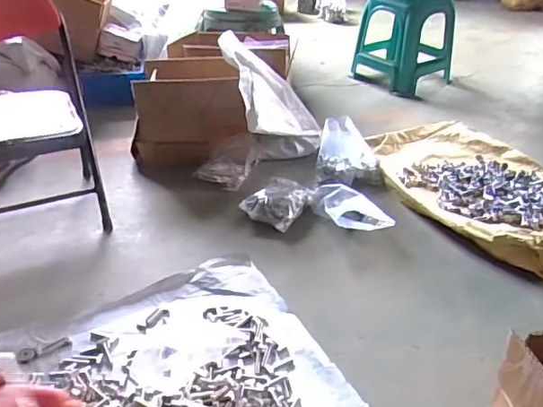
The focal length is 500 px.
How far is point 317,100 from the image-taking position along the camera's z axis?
2.01 meters

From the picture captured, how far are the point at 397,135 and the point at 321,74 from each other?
0.67 m

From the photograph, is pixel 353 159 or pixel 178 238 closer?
pixel 178 238

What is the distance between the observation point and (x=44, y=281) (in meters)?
1.11

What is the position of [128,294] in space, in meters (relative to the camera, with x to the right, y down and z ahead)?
(-0.302, 0.193, 1.064)

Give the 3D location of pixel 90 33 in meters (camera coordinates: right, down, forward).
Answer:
(-0.694, -0.652, 1.929)

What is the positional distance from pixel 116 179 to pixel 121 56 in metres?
0.72

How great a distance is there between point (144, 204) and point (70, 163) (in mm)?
368

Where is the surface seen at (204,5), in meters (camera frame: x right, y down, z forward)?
(-0.273, -0.803, 2.038)

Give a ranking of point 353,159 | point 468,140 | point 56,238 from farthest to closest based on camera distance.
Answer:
point 468,140
point 353,159
point 56,238

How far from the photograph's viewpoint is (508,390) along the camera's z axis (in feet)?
2.11

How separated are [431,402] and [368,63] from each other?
1.63 metres

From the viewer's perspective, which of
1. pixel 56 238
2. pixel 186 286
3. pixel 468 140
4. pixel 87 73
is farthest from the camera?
pixel 87 73

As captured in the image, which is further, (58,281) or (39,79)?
(39,79)

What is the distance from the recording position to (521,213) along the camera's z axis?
50.38 inches

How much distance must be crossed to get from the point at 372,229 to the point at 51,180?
3.064 ft

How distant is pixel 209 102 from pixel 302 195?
391mm

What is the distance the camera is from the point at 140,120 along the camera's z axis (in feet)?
4.90

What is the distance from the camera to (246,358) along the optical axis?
0.91m

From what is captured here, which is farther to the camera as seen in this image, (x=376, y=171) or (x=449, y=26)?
(x=449, y=26)

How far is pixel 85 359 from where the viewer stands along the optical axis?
917 millimetres

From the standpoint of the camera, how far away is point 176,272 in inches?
44.66

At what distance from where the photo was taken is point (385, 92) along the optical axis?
2097 mm
